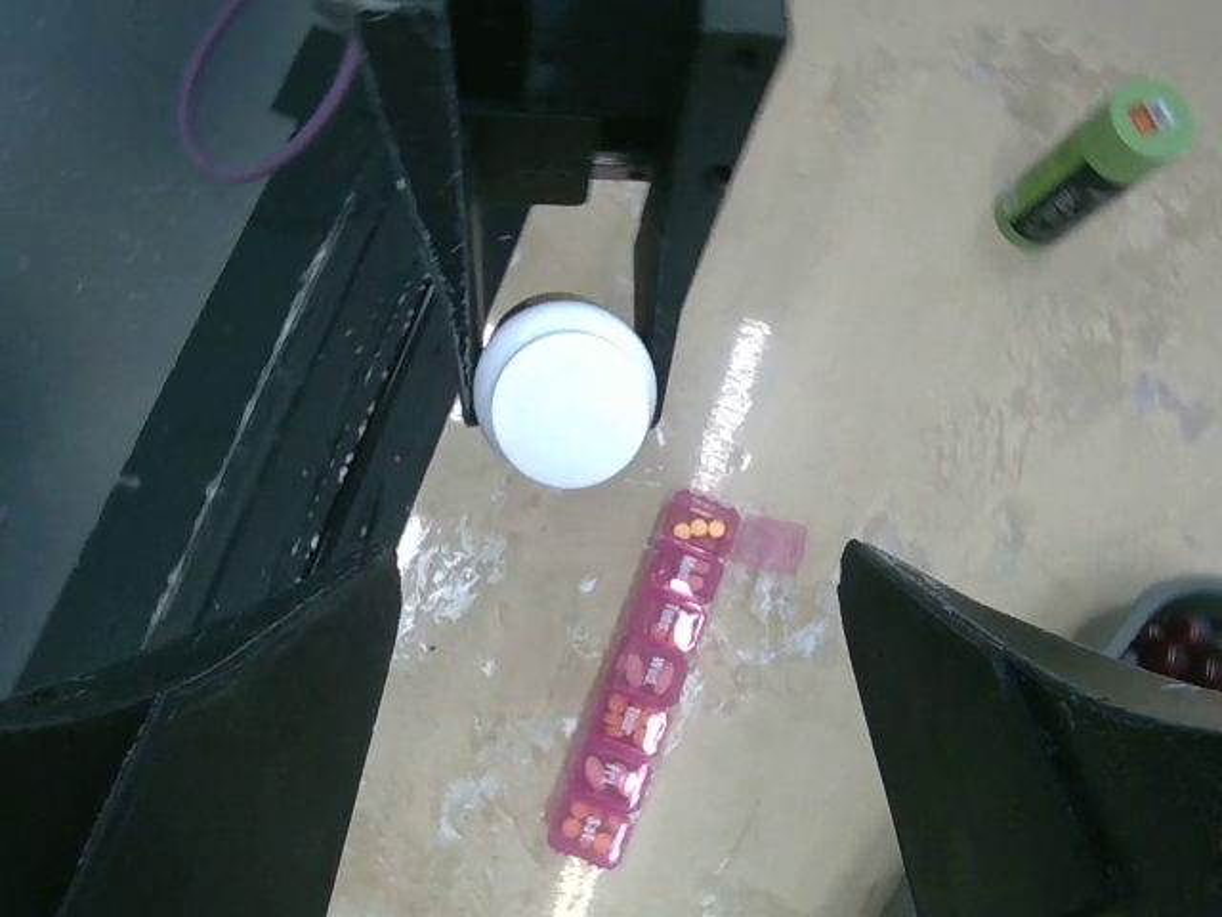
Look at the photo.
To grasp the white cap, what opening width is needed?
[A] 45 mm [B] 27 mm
A
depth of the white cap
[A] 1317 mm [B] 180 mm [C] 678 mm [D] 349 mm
B
